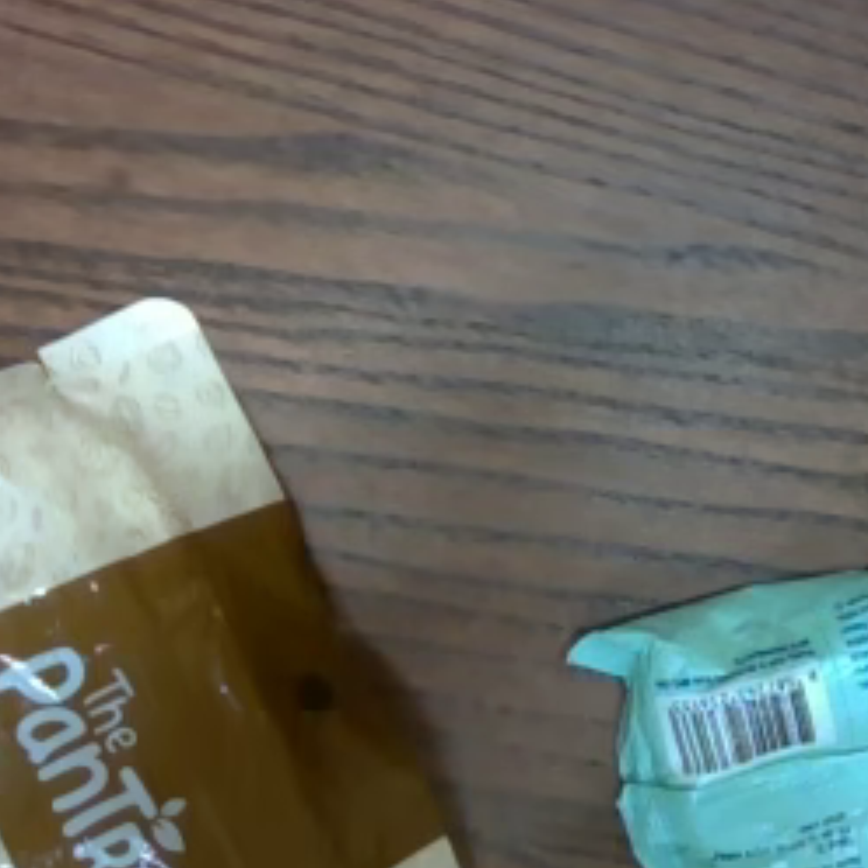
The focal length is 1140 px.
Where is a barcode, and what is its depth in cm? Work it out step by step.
Position in the image: (743, 722)
Endpoints: (672, 741), (819, 710)
Apparent span = √((819 - 672)² + (741 - 710)²) = 150 px
Physical span ≈ 2.5 cm
Distance from the camera = focal length × physical span / apparent span = 1140 × 2.5 / 150 = 19.0 cm
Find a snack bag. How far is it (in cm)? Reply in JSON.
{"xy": [12, 757], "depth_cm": 18.0}
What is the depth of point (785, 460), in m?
0.209
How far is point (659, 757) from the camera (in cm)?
20.0
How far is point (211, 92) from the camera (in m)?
0.200
